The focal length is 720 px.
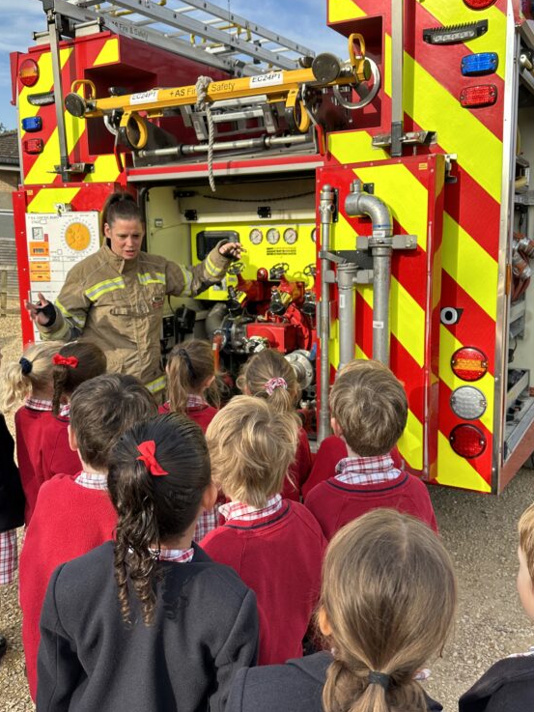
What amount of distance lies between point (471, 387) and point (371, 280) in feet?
2.08

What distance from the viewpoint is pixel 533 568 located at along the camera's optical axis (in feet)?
4.01

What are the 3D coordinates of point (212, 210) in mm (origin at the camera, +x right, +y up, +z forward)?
(-337, 908, 4447)

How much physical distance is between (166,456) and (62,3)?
3395 millimetres

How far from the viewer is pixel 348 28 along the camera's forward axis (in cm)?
317

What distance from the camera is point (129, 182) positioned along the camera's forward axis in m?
3.85

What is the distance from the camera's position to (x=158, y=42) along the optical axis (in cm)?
428

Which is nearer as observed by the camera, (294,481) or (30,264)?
(294,481)

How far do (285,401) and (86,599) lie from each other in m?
1.31

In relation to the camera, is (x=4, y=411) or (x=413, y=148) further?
(x=413, y=148)

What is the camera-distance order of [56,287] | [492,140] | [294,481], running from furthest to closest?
[56,287] → [492,140] → [294,481]

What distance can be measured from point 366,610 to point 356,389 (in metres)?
1.10

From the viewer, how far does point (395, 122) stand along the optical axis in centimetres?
300

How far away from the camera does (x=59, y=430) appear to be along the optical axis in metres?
2.52

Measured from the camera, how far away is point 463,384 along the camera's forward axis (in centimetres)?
313

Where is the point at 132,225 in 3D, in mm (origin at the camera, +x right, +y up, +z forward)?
(-662, 643, 3518)

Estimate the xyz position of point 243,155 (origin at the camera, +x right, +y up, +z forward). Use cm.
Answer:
(-13, 109, 387)

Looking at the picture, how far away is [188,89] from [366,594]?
2903 mm

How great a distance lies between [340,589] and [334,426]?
3.71 feet

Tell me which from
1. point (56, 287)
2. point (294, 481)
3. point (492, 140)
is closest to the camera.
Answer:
point (294, 481)

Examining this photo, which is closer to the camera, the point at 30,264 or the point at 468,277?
the point at 468,277

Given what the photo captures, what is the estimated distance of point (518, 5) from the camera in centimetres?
285

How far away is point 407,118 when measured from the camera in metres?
3.05
